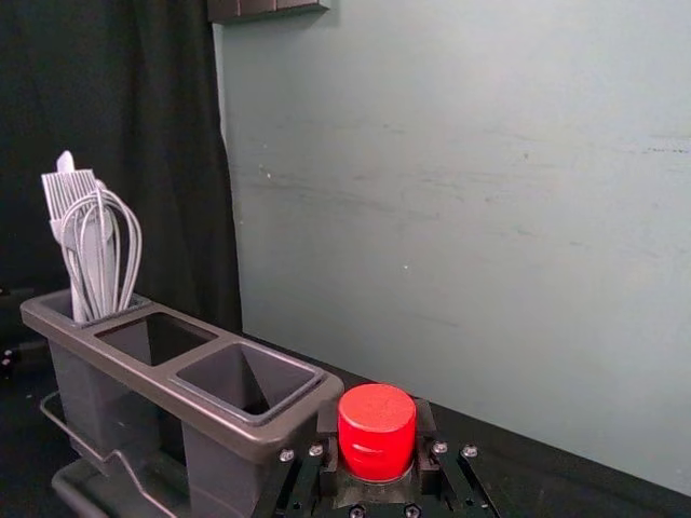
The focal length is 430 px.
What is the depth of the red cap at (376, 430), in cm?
13.0
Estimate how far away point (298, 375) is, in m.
0.220
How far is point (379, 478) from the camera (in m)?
0.133
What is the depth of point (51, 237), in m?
0.780
